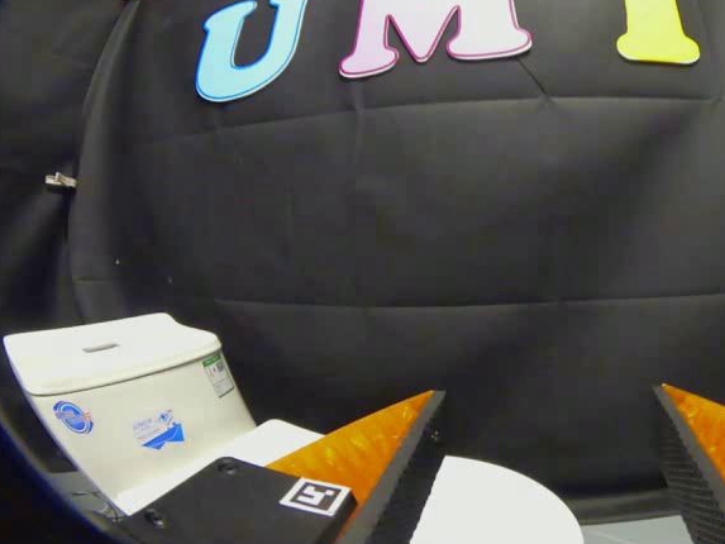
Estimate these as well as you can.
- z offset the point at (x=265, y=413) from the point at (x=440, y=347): 18.4 cm
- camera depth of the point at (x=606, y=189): 50.0 cm
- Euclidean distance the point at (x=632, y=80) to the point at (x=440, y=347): 57.8 cm
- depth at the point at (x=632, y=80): 44.5 cm
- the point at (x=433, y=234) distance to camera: 61.3 cm
